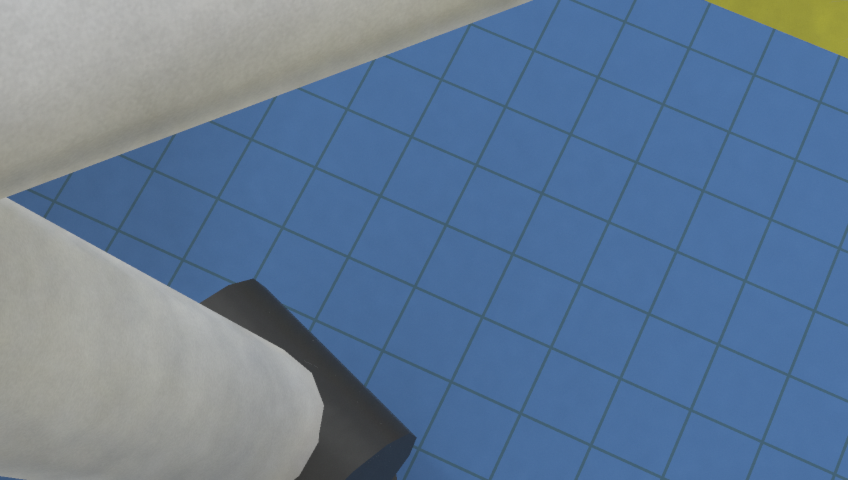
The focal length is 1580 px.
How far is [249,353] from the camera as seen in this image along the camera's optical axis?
1.495ft

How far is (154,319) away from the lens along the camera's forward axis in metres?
0.368

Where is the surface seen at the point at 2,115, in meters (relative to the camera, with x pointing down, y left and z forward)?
(-0.016, 0.056, 0.209)

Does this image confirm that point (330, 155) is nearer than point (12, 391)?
No

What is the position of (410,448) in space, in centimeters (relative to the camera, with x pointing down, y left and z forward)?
(7.5, 0.5, 57.1)

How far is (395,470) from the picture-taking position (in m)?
0.579

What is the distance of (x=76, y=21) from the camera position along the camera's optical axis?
21.2 cm

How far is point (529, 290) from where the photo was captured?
743 mm

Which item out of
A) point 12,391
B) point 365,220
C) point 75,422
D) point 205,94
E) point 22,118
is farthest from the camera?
point 365,220

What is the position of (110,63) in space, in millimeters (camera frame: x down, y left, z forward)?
(-24, 43, 217)

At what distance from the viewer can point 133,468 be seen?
15.28 inches

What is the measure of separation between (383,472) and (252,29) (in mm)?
351

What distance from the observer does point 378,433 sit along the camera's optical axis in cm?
53.6

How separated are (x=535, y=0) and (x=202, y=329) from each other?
431 millimetres

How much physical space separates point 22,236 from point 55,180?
471 mm

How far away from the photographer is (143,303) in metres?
0.365

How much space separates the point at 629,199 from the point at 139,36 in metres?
0.560

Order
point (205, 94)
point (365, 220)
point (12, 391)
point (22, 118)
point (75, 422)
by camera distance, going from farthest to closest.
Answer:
point (365, 220), point (75, 422), point (12, 391), point (205, 94), point (22, 118)

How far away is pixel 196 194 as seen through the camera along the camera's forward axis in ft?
2.487

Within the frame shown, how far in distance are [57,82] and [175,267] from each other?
1.762 feet

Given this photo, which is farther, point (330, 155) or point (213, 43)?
point (330, 155)

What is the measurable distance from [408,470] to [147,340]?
1.193ft

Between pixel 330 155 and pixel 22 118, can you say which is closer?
pixel 22 118
